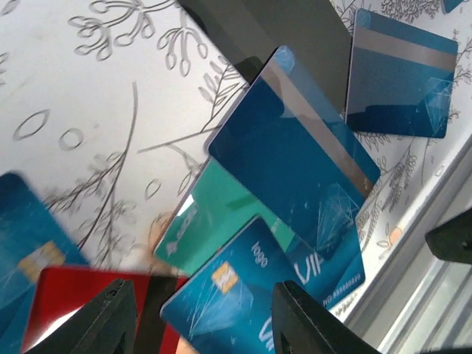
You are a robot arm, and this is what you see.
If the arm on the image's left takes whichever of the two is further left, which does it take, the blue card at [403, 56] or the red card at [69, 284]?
the red card
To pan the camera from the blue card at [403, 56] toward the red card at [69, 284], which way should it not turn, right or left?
right
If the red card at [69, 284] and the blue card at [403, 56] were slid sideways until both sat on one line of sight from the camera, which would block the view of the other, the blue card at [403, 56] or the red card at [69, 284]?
the red card
